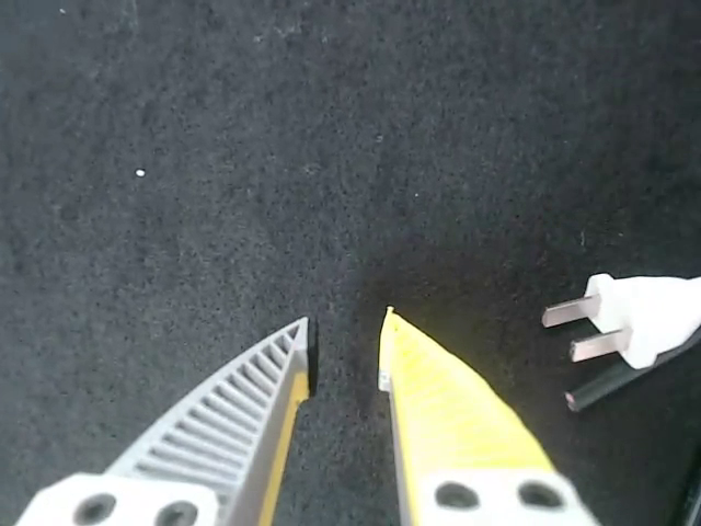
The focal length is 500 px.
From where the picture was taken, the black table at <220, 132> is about 14.1 centimeters away.
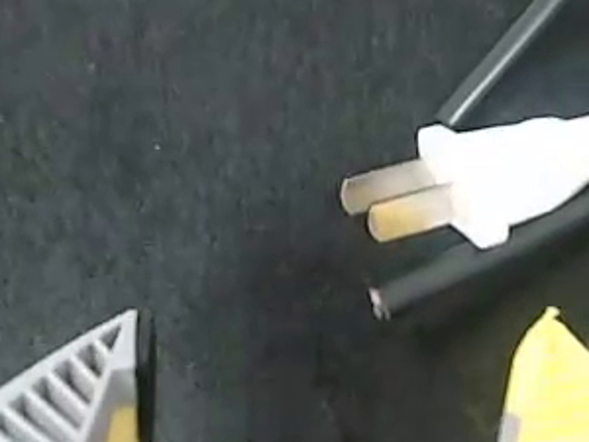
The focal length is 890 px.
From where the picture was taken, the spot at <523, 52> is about 15.4 centimeters away.
